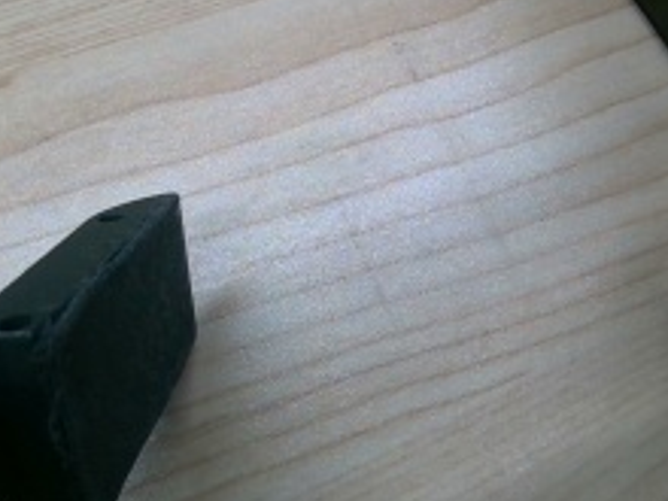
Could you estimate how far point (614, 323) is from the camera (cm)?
9.8 centimeters.
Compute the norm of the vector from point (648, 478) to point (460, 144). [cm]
6.1 centimeters.
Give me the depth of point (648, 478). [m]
0.088 meters.
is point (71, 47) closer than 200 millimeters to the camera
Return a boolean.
True
